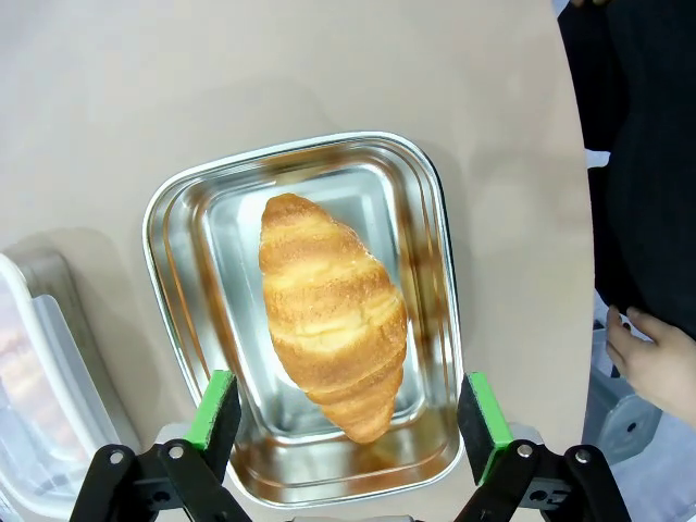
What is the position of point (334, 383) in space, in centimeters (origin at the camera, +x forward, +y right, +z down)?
(18.3, -0.7, 5.4)

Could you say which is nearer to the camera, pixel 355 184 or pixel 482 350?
pixel 355 184

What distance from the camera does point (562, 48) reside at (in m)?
0.19

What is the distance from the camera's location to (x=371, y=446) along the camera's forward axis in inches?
8.90

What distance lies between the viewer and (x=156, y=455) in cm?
8.7

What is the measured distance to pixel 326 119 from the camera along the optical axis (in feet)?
0.65

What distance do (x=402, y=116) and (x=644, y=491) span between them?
97.59 inches

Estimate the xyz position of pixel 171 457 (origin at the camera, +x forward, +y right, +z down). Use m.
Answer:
(0.085, -0.045, 0.048)

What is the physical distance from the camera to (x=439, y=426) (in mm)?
213

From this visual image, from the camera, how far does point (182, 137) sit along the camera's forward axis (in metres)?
0.19

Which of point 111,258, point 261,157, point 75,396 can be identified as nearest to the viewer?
point 261,157

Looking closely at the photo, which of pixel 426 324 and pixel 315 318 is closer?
pixel 315 318

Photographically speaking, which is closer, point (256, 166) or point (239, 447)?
point (256, 166)

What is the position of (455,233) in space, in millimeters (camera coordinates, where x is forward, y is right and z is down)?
(215, 59, -20)

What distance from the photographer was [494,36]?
188 mm

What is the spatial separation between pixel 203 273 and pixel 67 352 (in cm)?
9.4

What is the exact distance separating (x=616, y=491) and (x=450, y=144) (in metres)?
0.18

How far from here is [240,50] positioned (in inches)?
7.26

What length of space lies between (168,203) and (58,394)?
0.402ft

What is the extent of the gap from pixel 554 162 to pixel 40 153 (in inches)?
12.55

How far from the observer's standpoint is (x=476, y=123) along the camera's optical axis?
201 mm

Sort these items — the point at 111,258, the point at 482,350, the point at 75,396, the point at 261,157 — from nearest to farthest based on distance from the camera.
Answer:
1. the point at 261,157
2. the point at 75,396
3. the point at 111,258
4. the point at 482,350

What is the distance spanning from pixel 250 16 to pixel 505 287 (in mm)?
214
